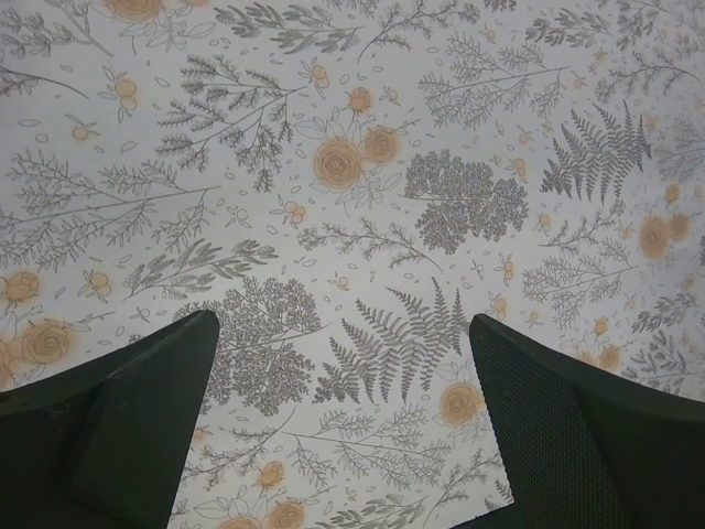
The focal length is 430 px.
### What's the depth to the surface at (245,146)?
around 12 inches

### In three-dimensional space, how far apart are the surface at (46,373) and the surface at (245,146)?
around 8 inches

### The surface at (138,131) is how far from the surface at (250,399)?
around 8 inches

